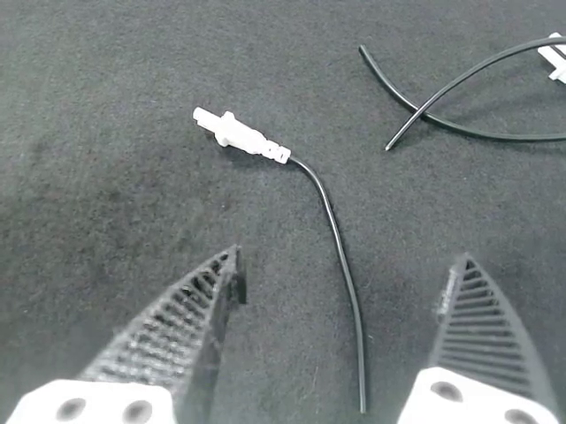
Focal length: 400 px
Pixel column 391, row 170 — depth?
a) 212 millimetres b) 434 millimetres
a
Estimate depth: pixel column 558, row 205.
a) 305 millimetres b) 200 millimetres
b
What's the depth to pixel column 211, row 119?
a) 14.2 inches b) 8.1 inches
b
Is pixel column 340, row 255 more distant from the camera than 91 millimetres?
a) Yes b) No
a
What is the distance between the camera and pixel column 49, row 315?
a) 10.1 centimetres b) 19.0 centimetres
b
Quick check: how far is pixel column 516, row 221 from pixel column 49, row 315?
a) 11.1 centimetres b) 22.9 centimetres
b
